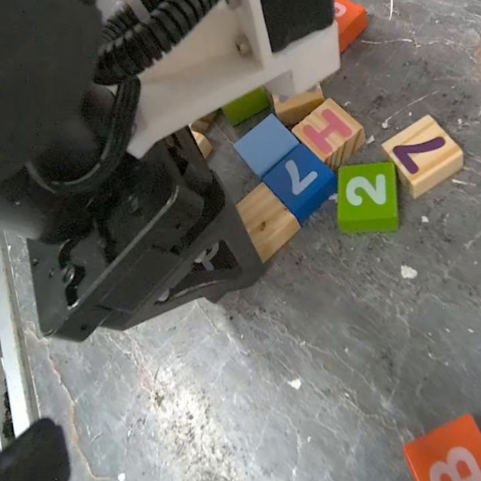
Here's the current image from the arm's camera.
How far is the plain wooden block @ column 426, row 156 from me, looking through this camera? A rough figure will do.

Approx. 23 centimetres.

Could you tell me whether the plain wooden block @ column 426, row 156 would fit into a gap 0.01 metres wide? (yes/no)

No.

